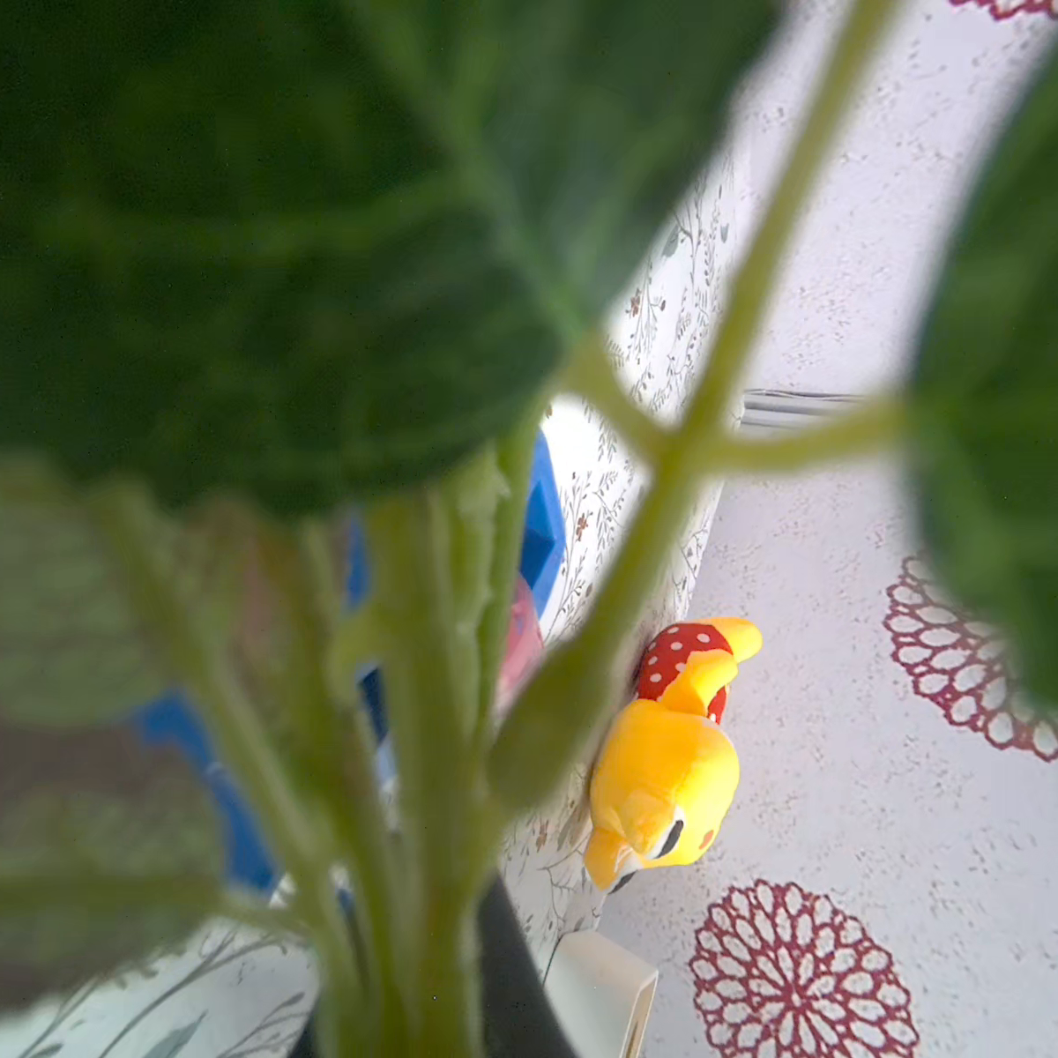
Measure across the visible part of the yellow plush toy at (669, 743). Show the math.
Real span ≈ 16.6 cm
Edge pixels: (649, 868), (690, 623)
Apparent span = √((690 - 649)² + (868 - 623)²) = 248 px
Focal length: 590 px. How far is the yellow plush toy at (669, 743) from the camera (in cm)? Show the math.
Distance from the camera = focal length · real span / apparent span = 590 · 16.6 / 248 = 39.5 cm
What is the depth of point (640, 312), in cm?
31.0
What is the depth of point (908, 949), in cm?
48.8
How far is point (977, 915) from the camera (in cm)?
47.6
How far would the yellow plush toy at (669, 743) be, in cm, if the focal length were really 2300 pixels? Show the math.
Distance from the camera = focal length · real span / apparent span = 2300 · 16.6 / 248 = 154.0 cm
